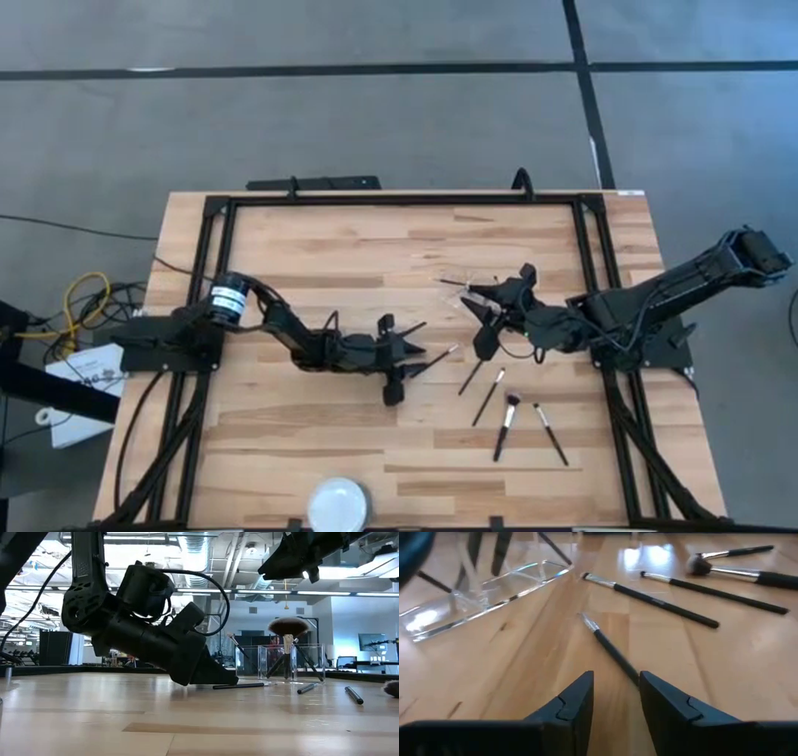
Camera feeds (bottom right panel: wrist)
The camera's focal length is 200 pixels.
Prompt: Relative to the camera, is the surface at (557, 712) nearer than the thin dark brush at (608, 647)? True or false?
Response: true

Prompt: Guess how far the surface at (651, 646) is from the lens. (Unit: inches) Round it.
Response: Along the camera's viewing axis, the surface at (651, 646) is 6 inches out.

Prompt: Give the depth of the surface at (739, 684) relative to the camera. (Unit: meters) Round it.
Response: The depth of the surface at (739, 684) is 0.12 meters.

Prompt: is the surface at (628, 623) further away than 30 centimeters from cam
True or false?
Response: false

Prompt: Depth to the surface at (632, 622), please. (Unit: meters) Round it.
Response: In this image, the depth of the surface at (632, 622) is roughly 0.17 meters.

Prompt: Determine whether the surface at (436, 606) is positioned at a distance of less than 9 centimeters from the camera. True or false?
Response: false

